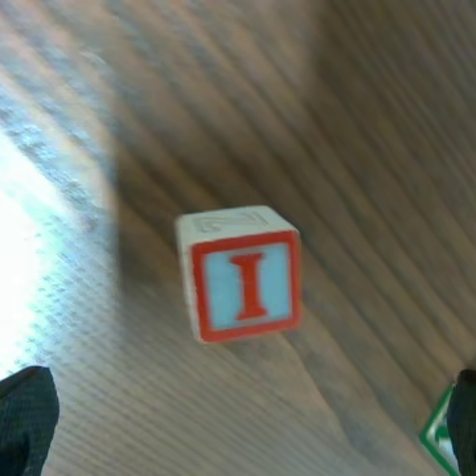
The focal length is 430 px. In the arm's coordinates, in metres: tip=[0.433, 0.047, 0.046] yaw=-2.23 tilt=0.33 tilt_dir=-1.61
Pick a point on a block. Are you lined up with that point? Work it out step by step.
Block: at (238, 242)
Going straight down, the gripper lands at: (221, 336)
Gap right in the picture ≈ 0.005 m
Gap up in the picture ≈ 0.026 m
Picture right, in the arm's axes = (cos(yaw), sin(yaw)) = (cos(-2.23), sin(-2.23)) = (-0.612, -0.790)
Picture up, in the arm's axes = (-sin(yaw), cos(yaw)) = (0.790, -0.612)
Move = gap right * picture right + gap up * picture up = 0.005 * (-0.612, -0.790) + 0.026 * (0.790, -0.612) = (0.017, -0.020) m
New position = tip + move = (0.433, 0.047) + (0.017, -0.020) = (0.450, 0.027) m
Distance to move = sqrt(0.017^2 + (-0.020)^2) = 0.026 m
Lined up (within 0.02 m)? 0.026 >= 0.02, so no
